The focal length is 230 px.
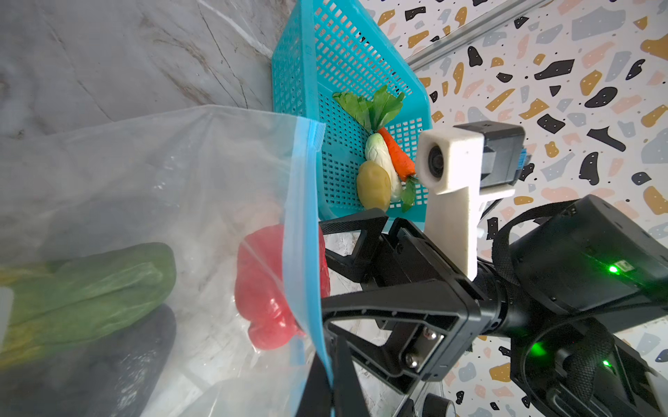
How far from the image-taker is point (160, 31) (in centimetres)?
21.5

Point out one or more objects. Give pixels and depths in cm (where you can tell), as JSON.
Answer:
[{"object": "carrot", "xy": [396, 155], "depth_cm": 46.1}, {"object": "dark aubergine", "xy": [90, 360], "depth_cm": 15.9}, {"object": "zip-top bag", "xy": [144, 173]}]

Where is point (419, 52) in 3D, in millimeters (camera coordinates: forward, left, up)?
(604, -232, 403)

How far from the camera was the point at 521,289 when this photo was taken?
0.173m

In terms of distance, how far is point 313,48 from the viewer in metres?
0.217

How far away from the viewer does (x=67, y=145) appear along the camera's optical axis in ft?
0.540

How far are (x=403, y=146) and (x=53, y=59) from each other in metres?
0.483

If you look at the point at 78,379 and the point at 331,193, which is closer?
the point at 78,379

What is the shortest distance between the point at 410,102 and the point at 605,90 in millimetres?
365

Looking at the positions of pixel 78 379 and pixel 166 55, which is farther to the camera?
pixel 166 55

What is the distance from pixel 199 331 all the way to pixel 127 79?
8.31 inches

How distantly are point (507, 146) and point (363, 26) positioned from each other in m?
0.275

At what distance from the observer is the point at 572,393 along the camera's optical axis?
16.2 centimetres

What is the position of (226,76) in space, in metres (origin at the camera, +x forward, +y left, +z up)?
(0.259, 0.114, 0.149)

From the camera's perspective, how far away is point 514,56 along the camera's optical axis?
51.9cm

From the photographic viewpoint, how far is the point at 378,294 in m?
0.123

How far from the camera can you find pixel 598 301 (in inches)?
5.56

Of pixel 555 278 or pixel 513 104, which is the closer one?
pixel 555 278
